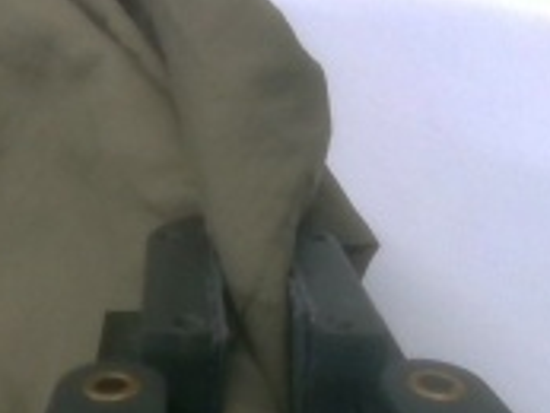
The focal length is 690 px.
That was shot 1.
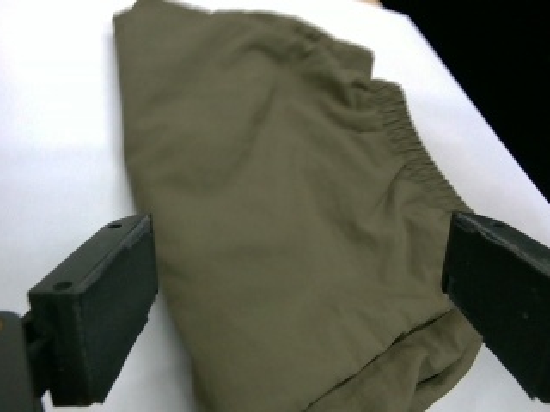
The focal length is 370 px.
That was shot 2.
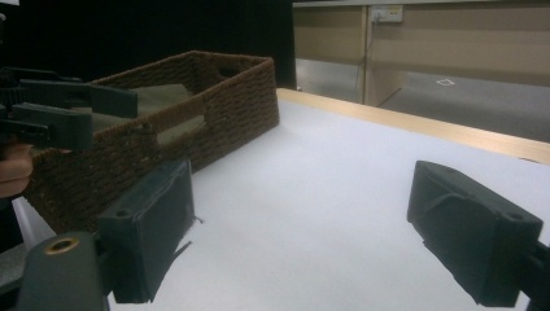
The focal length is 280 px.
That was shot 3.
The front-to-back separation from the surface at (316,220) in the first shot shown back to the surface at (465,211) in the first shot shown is 98 millimeters.
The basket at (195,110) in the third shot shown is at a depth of 399 millimeters.
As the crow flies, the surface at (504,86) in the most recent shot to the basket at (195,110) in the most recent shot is 2514 millimeters.
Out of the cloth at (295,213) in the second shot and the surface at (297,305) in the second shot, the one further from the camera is the cloth at (295,213) in the second shot.
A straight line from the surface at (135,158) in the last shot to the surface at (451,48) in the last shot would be 1598 millimeters long.
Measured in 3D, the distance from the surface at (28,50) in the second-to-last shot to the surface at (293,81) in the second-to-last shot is 182 millimeters.
